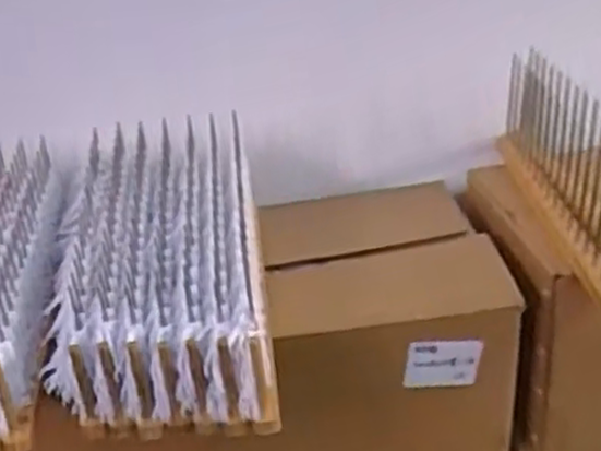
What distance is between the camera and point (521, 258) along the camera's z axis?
39.23 inches

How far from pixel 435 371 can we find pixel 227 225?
1.012 ft

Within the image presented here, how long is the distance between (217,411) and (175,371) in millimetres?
60

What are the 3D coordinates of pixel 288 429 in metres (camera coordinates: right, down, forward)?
(-0.016, 0.262, 1.048)

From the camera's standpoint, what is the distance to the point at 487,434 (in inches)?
41.04

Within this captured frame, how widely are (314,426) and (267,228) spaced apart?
0.27m

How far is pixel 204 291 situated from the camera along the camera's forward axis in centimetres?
84.6

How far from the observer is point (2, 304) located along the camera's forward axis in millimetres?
861

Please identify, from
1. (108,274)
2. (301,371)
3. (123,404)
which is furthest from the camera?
(301,371)

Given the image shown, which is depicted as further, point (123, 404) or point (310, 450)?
point (310, 450)

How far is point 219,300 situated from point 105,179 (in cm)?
34.0

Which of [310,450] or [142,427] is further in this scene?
[310,450]

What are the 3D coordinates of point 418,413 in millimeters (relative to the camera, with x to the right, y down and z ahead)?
(146, 234, 1027)

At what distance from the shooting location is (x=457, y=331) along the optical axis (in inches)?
38.70

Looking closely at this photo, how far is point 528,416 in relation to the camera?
1.10 meters

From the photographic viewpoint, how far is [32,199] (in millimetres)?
1060

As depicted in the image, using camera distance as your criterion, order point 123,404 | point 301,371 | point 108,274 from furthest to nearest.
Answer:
point 301,371, point 108,274, point 123,404

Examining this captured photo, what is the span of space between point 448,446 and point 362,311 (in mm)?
201

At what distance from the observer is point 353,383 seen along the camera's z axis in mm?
1012

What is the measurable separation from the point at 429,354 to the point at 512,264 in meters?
0.15

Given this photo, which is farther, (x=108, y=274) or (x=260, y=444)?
(x=260, y=444)

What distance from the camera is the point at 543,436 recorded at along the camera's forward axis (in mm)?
1113

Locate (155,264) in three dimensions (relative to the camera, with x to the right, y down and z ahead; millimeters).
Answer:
(-157, 43, 886)
